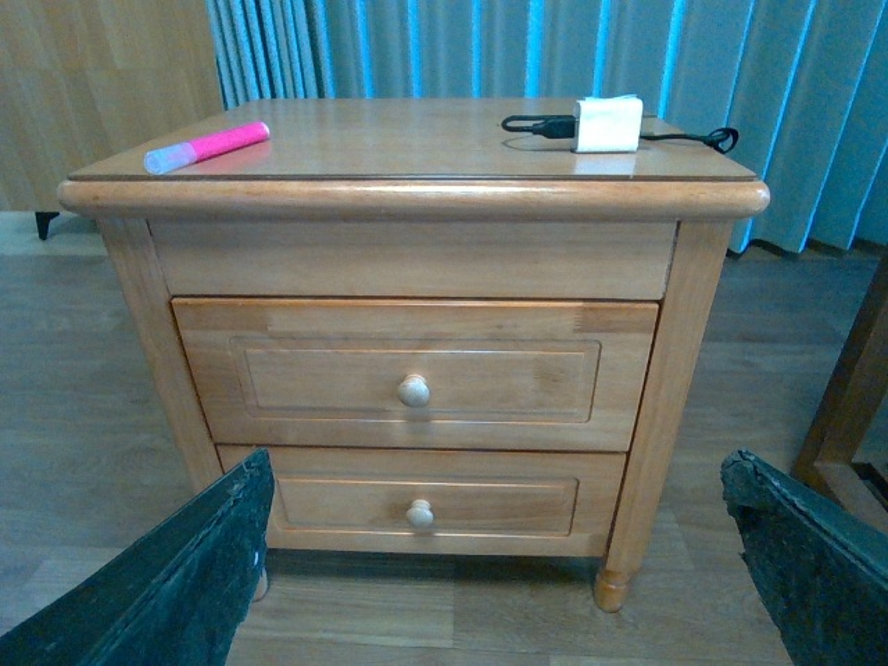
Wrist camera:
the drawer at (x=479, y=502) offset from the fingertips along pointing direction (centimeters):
30.4
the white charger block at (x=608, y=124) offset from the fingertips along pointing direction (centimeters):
35.8
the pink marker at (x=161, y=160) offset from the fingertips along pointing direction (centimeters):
30.8
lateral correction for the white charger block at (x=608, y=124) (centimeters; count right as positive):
+11.2
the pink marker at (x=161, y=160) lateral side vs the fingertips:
left
